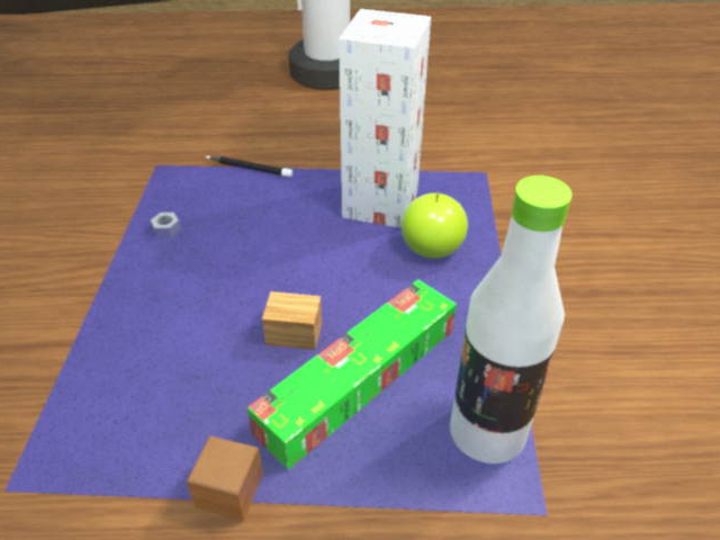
[request] Given the nut at pixel [165, 225] and the bottle at pixel [512, 329], return the one farther from the camera.
[reply] nut
[request] Depth difference? the box at pixel [381, 114] vs. pixel [358, 396]. (Unit: cm) Just the number.
[reply] 10.2
[request] I want to know how far the pen at pixel [252, 165] is from the camera. (Unit: cm) Just the number.
[reply] 79.0
[request] How far does the bottle at pixel [512, 329] sit from the pen at pixel [252, 165] (cm)? Just the number.
[reply] 46.5
[request] Say how far the nut at pixel [165, 225] is from the box at pixel [381, 114]. (Unit: cm) Just the number.
[reply] 25.4
[request] How much more distant than pixel [504, 374] is pixel [402, 281] (cm)? Just the number.
[reply] 21.8
[request] distance camera pixel [165, 81]
(Unit: cm) Just the number.
[reply] 96.3
[request] Distance of pixel [358, 396] relative to pixel [504, 374] (cm)? Just the number.
[reply] 13.6
